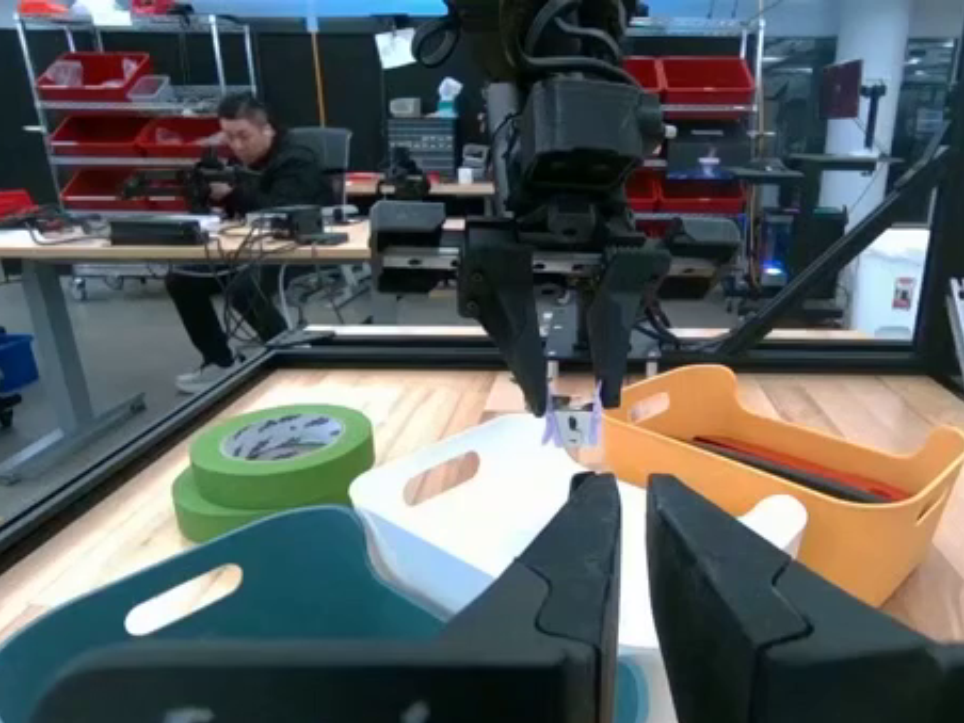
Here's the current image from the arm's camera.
- Question for the scene: gripper goes 60 cm ahead in its facing direction — is the green tape roll @ [280, 459] still beyond it?
- no
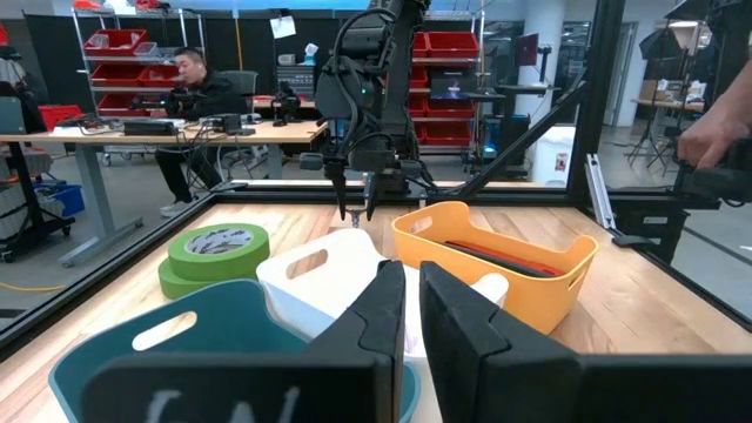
- Question for the scene: gripper goes 15 cm ahead in its facing direction — is the green tape roll @ [217, 253] still beyond it?
- yes
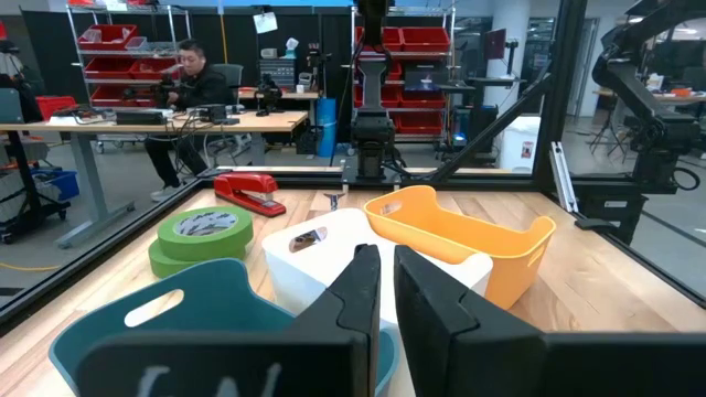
- Question for the scene: gripper goes 64 cm ahead in its facing direction — is the green tape roll @ [202, 233] still beyond it?
- no
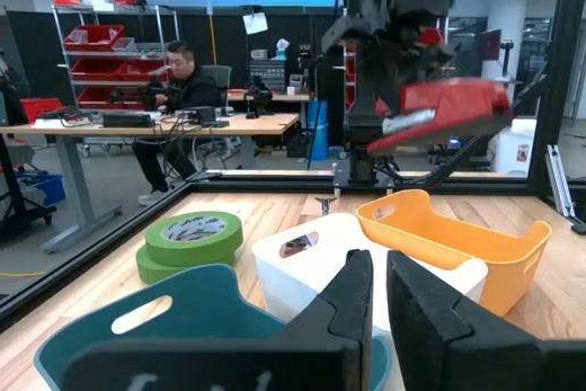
- Question for the scene: gripper goes 70 cm ahead in its facing direction — is the green tape roll @ [193, 238] still beyond it?
- no
